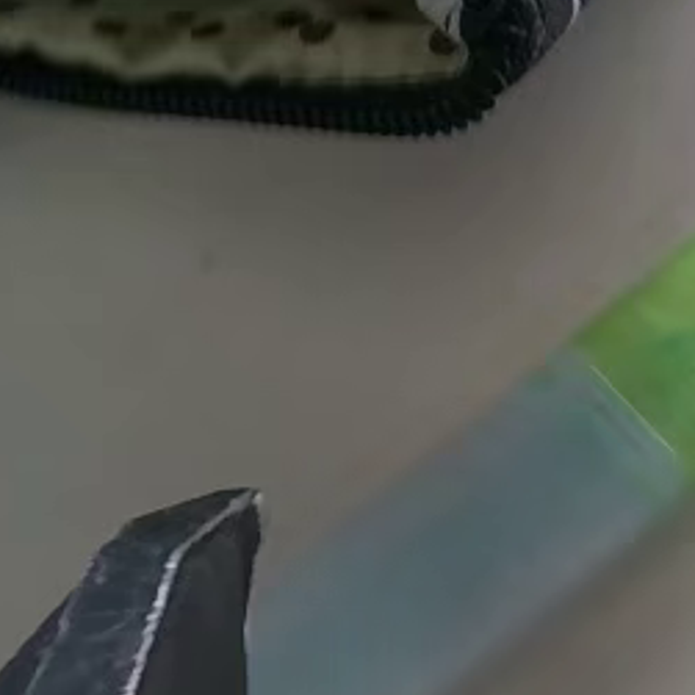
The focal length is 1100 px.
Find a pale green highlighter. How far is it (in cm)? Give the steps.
Location: (541, 499)
Edges: (449, 442), (570, 593)
Size in the image = sqrt((570 - 449)^2 + (593 - 442)^2) = 193 px
Actual size ≈ 2.6 cm
Distance = focal length * actual size / size in the image = 1100 * 2.6 / 193 = 14.8 cm
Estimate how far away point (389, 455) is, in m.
0.15
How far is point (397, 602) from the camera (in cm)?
14.5
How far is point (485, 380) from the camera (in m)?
0.15
